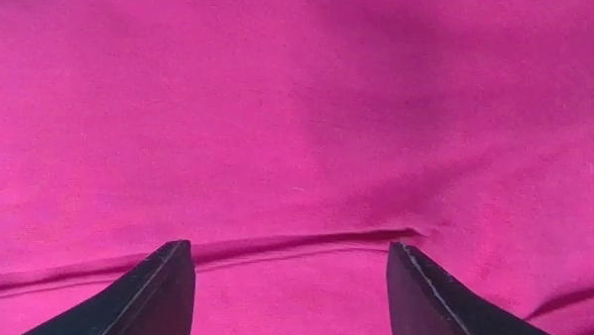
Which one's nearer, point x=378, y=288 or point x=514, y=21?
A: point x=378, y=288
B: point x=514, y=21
B: point x=514, y=21
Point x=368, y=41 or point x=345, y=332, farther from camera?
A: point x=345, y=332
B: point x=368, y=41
A: point x=345, y=332
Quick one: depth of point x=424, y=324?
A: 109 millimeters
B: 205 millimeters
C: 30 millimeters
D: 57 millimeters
A: 109 millimeters
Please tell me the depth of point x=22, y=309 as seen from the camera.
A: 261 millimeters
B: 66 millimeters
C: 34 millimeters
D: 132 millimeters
A: 261 millimeters
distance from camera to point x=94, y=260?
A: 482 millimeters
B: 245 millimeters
B: 245 millimeters
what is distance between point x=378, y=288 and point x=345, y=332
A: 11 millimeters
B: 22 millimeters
B: 22 millimeters
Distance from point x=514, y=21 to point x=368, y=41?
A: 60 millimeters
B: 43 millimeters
B: 43 millimeters
